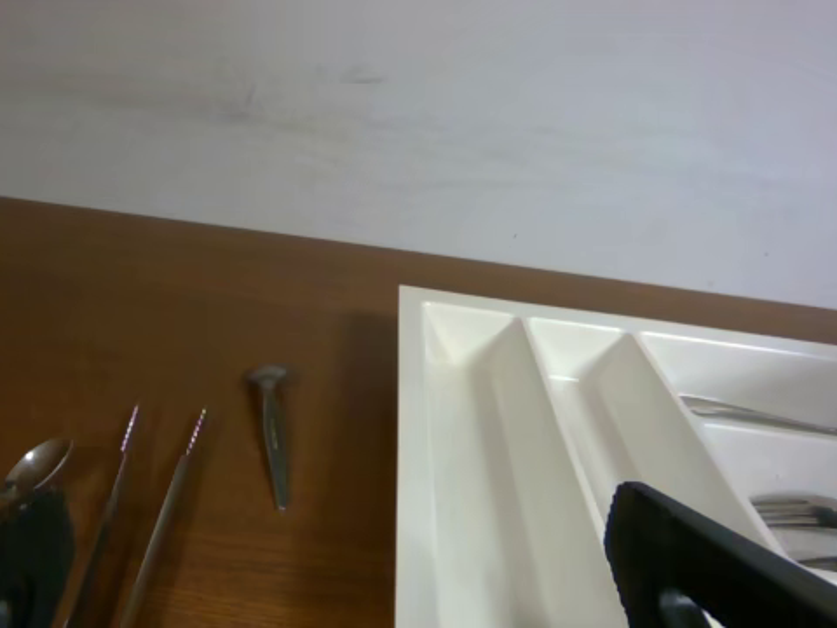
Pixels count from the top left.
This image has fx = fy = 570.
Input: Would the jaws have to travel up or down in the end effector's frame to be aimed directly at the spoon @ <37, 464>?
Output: down
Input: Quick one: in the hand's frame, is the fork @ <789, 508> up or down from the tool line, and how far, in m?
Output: 0.179 m down
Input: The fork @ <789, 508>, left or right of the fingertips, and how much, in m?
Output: 0.267 m to the right
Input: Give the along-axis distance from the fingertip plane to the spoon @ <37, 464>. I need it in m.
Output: about 0.168 m
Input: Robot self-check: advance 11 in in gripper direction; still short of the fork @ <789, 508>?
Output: no
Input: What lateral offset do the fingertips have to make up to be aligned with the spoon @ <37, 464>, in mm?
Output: 166 mm to the left
